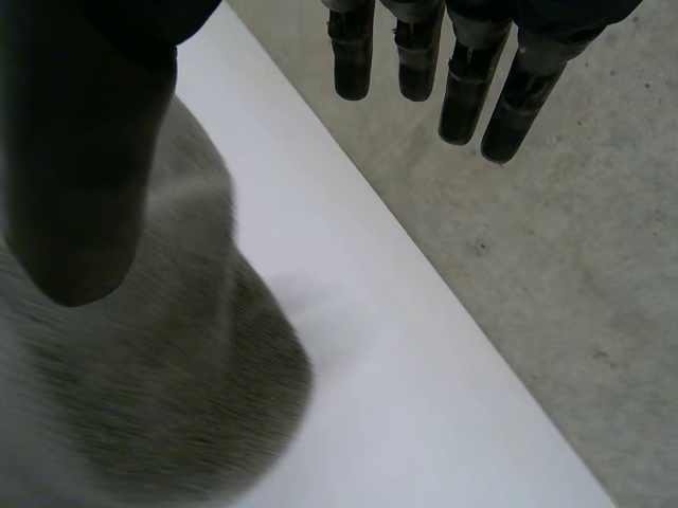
[request] What's the distance from my viewpoint to the point at (630, 104)? In millimeters, please. Roughly is fine.
[reply] 490 millimeters
[request] What's the camera depth reading for the point at (463, 216)? In millimeters, please. Roughly is fine.
[reply] 609 millimeters
[request] What's the depth to the point at (525, 410)? In millimeters, please. Roughly is fine.
[reply] 548 millimeters
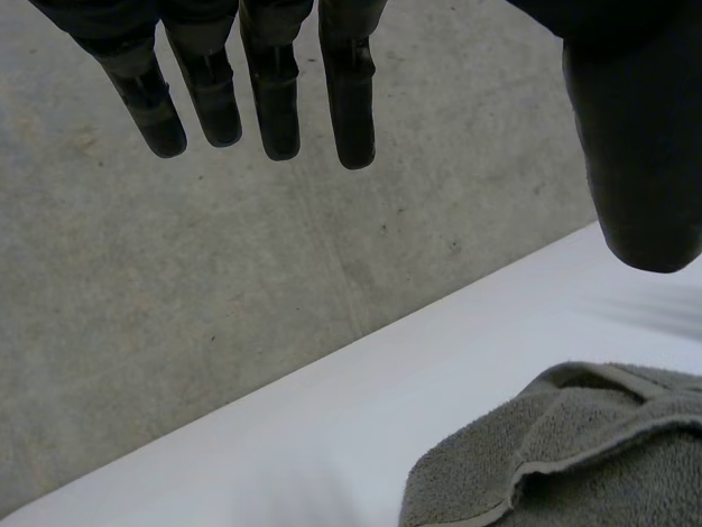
[request] What's the distance from my viewpoint to the point at (242, 164)? In millimeters, please. Roughly is fine.
[reply] 628 millimeters
[request] What's the camera depth reading for the point at (564, 207)? In millimeters, please. Roughly is fine.
[reply] 834 millimeters
[request] What's the depth to the point at (440, 75)? In millimeters, please. Roughly is fine.
[reply] 721 millimeters
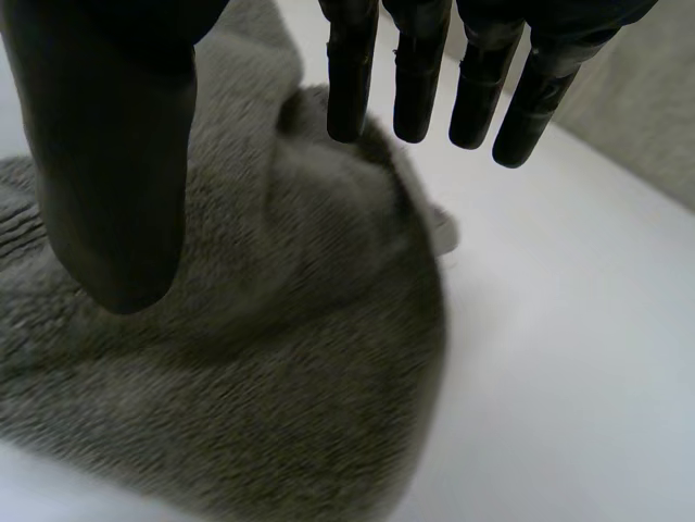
[request] What's the distance from my viewpoint to the point at (647, 85)? In millimeters, please. Roughly is fine.
[reply] 565 millimeters
[request] What's the camera depth reading for the point at (629, 86)? In millimeters, please. Roughly is fine.
[reply] 580 millimeters
[request] What's the depth to the point at (599, 106)? In millimeters, please. Roughly is fine.
[reply] 610 millimeters
